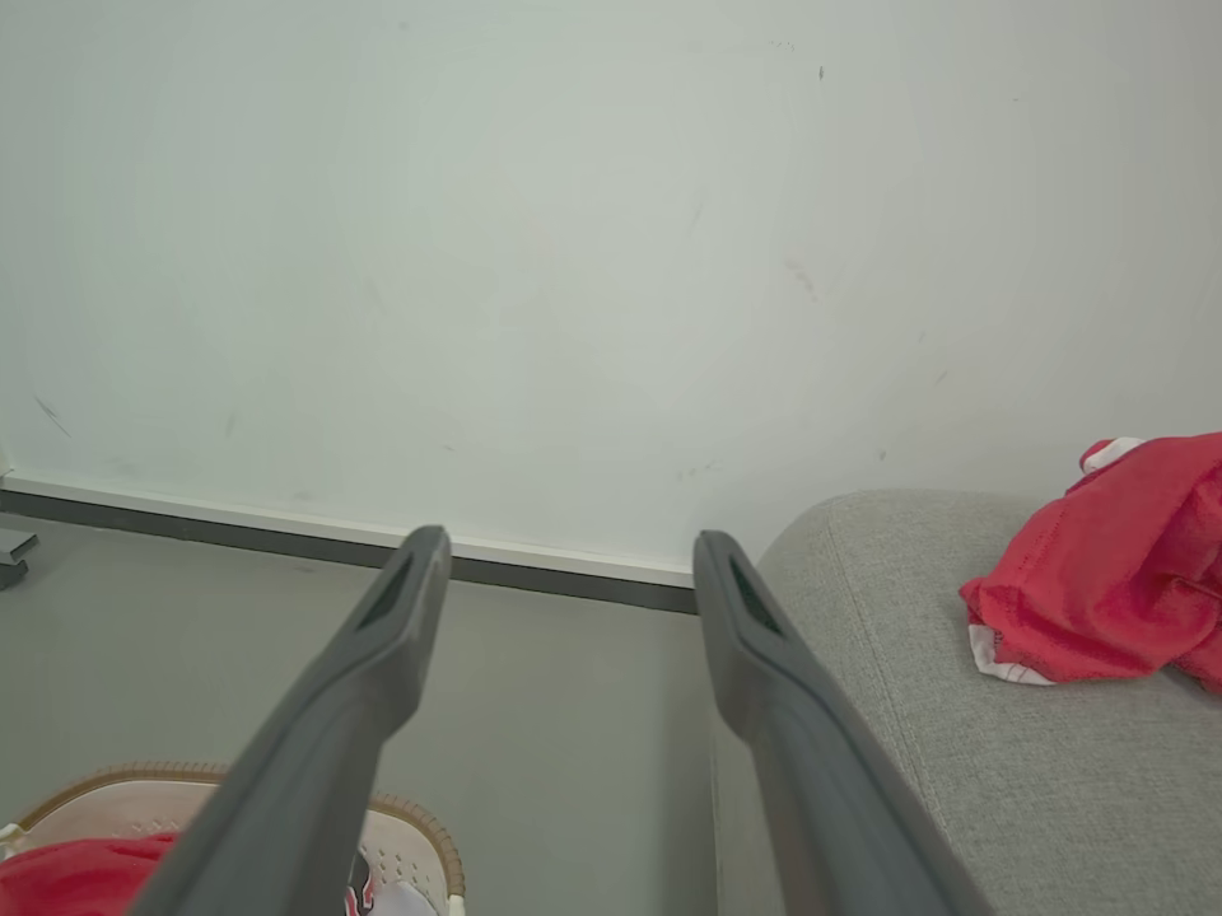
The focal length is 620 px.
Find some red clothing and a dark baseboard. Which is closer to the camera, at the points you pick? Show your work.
Red clothing: at (1206, 564), depth ~ 24.4 cm
Dark baseboard: at (651, 596), depth ~ 79.9 cm
Comparison: 24.4 < 79.9
Closer: red clothing
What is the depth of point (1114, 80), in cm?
46.6
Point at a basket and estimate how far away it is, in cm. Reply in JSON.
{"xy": [136, 799], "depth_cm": 42.2}
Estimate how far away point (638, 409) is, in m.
0.68
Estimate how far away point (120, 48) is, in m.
0.56
